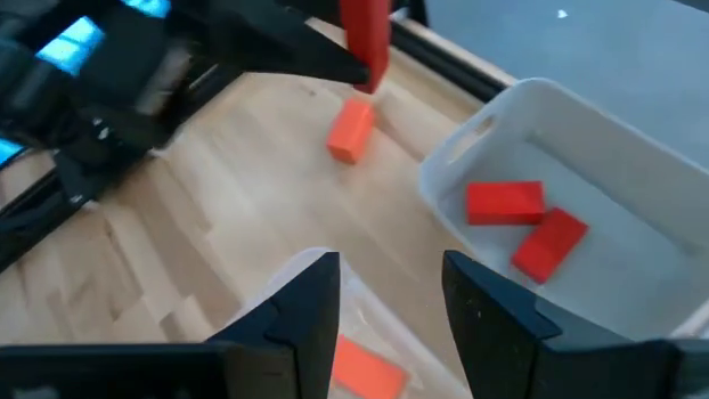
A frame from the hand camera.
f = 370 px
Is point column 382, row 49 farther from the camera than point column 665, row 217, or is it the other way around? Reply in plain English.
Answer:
Point column 665, row 217.
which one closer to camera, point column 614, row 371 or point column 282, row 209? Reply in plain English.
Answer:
Point column 614, row 371, it seems.
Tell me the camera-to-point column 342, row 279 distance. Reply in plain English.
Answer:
That's 35.6 centimetres.
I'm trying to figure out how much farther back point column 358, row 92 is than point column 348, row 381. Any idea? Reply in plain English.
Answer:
Estimated 17.1 centimetres.
